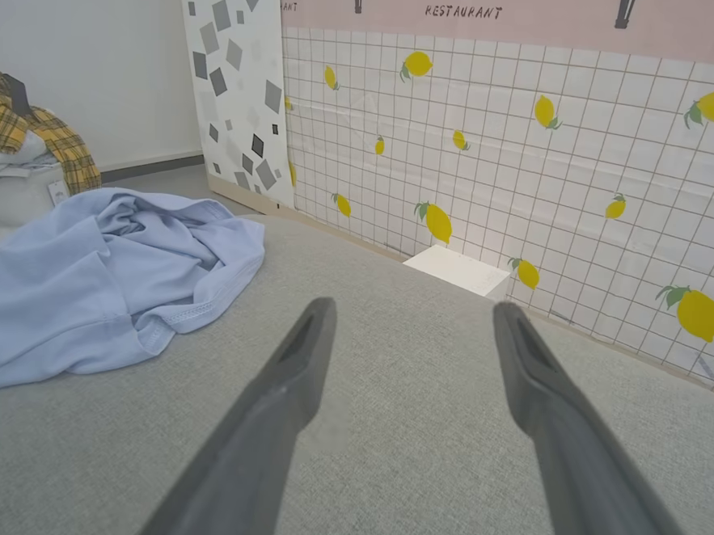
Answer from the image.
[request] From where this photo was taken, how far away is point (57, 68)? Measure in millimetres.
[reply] 1633 mm
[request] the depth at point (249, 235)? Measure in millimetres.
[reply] 476 mm
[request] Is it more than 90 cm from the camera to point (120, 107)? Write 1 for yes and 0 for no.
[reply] 1
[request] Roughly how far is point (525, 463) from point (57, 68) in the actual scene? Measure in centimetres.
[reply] 208.6 cm
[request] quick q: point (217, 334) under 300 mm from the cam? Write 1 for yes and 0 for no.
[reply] 0
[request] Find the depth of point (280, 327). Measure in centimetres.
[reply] 36.8 cm
